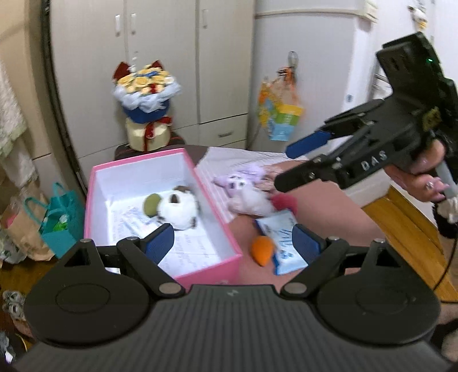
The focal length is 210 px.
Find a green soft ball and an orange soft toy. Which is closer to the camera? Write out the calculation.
Green soft ball: at (152, 203), depth ≈ 41.4 cm
Orange soft toy: at (262, 251), depth ≈ 34.8 cm
Depths: 34.8 < 41.4
Answer: orange soft toy
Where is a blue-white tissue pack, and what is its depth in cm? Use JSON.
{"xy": [282, 240], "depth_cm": 37.3}
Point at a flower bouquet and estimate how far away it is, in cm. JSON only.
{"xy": [146, 103], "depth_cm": 68.8}
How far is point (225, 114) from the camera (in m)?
1.25
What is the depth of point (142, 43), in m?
0.77
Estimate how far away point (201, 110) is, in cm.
114.5
